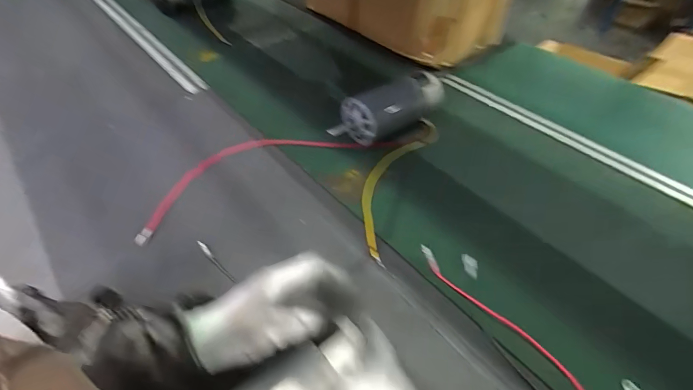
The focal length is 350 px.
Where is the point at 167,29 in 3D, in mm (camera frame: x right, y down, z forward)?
(-477, -441, 921)

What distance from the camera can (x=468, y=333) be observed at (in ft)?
1.25

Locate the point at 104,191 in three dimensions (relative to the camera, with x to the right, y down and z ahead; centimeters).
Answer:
(-44.0, -0.6, 62.9)

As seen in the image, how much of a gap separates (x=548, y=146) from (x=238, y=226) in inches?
21.48

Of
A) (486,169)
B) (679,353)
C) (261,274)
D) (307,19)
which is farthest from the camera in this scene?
(307,19)

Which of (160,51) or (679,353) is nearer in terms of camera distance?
(679,353)

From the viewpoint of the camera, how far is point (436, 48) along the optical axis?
73.8cm

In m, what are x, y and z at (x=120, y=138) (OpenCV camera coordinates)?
(-0.412, -0.103, 0.631)

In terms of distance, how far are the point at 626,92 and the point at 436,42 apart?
18.63 inches

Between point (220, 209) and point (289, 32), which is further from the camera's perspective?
point (289, 32)

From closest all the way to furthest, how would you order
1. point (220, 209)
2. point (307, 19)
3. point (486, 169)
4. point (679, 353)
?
point (679, 353), point (220, 209), point (486, 169), point (307, 19)

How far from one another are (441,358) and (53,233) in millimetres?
652

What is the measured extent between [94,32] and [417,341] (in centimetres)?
105.9

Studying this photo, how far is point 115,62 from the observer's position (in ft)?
2.56

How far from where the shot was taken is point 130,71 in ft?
2.49

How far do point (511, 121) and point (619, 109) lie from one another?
0.36 meters

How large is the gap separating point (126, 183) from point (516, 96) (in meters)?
0.88

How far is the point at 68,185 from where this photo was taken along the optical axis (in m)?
0.61

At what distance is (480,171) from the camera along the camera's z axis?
587 mm

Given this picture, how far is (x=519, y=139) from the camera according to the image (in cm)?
63.6

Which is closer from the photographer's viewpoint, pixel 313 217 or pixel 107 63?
pixel 313 217

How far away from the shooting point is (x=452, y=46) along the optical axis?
718mm

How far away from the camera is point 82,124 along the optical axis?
61.8 cm
